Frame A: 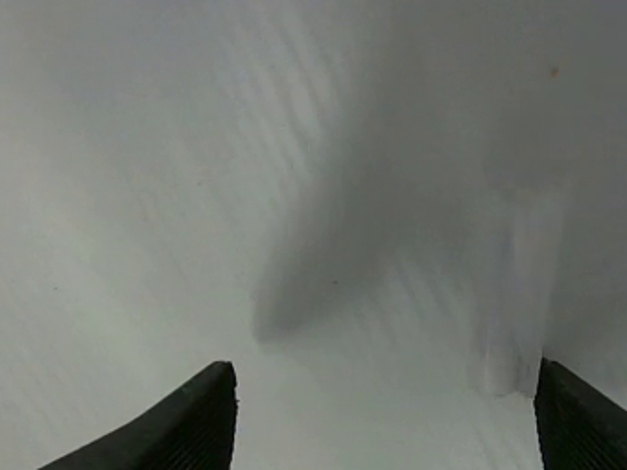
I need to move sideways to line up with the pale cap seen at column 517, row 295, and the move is 2.7 cm right.
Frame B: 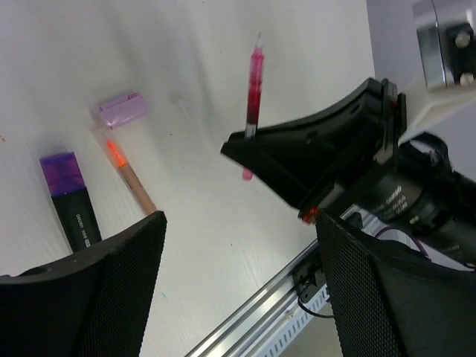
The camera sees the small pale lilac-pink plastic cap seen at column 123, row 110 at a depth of 26.2 cm.
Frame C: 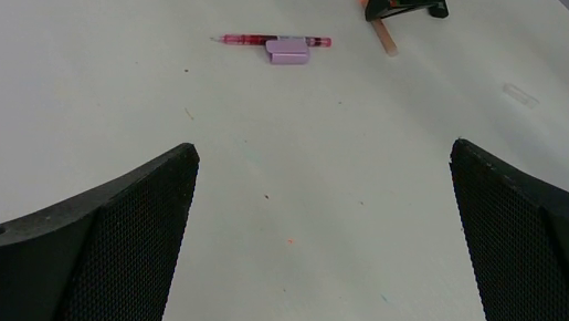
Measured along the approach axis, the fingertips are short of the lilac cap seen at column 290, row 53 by 22.1 cm.
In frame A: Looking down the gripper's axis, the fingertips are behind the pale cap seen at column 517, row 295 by 0.9 cm.
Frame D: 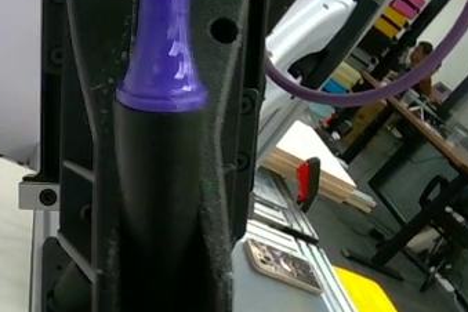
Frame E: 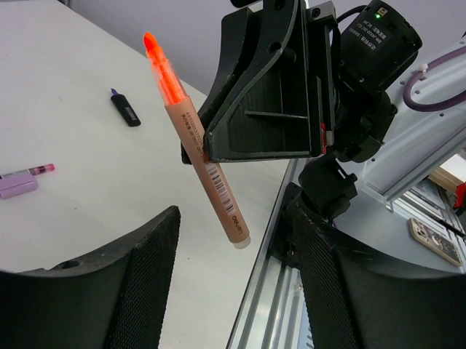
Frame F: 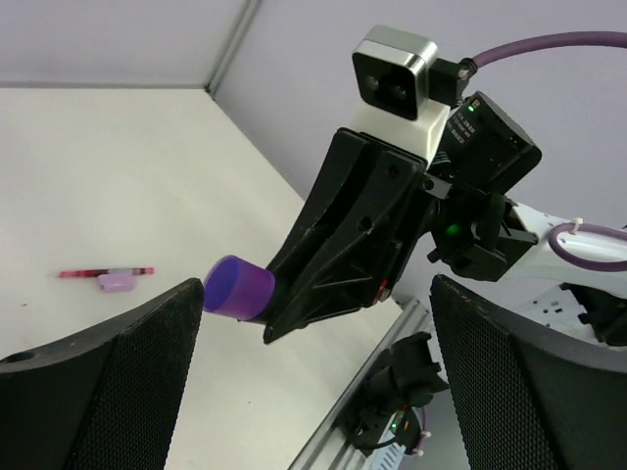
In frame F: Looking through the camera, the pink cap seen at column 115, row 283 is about 48.8 cm away.
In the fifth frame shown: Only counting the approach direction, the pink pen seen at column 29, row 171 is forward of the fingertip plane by 15.5 cm.
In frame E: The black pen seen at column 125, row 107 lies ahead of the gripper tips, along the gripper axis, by 34.8 cm.
